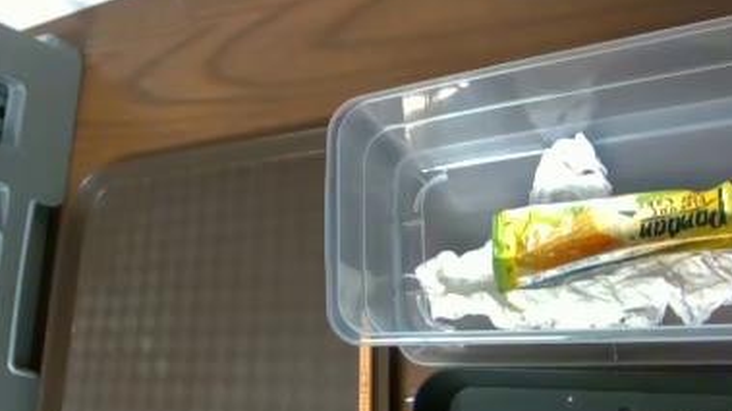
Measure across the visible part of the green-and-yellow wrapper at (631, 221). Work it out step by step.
True size ≈ 3.3 cm
Edge pixels: (628, 195), (637, 258)
Size in pixels = √((637 - 628)² + (258 - 195)²) = 64 px
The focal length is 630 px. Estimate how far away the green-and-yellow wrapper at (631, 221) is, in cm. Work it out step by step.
Distance = focal length × true size / size in pixels = 630 × 3.3 / 64 = 32.5 cm
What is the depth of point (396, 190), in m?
0.392
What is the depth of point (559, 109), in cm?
34.9
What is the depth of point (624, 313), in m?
0.320
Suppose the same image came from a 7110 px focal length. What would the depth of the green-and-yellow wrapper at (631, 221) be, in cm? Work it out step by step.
Distance = focal length × true size / size in pixels = 7110 × 3.3 / 64 = 366.6 cm
